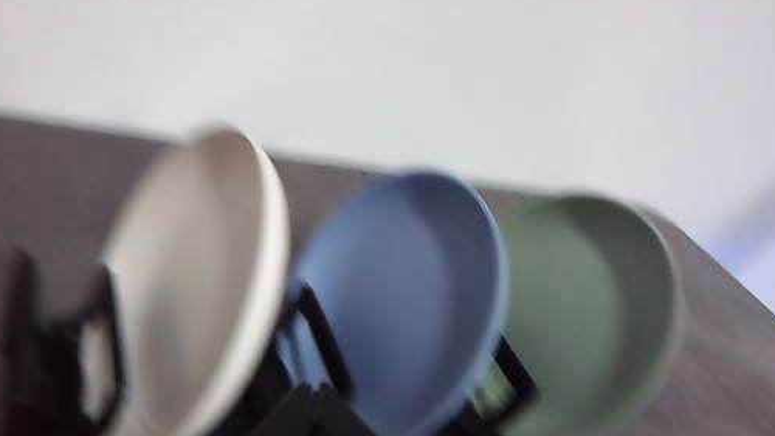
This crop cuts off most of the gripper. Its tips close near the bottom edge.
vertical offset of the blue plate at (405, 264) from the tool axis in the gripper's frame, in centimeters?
Move 10.3 centimeters down.
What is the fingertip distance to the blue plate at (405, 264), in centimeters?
Around 38.3 centimeters to the blue plate.
